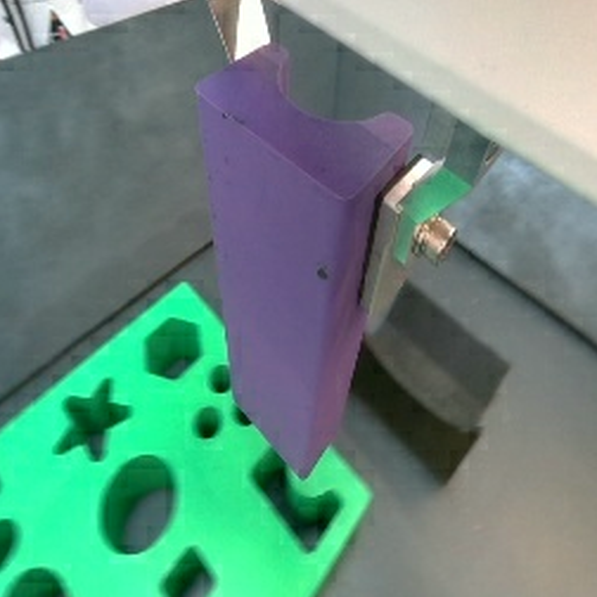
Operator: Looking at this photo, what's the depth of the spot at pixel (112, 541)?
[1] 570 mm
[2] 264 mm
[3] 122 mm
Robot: [2]
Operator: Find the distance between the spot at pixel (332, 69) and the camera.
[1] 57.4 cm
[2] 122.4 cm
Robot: [1]
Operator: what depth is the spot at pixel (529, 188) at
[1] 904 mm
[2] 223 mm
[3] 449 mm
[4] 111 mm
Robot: [3]
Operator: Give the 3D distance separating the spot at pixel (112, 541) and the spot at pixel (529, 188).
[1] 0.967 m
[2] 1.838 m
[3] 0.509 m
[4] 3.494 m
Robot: [3]
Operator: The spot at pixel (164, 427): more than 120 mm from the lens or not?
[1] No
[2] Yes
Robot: [2]
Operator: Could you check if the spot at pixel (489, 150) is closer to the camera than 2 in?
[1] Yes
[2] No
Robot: [2]
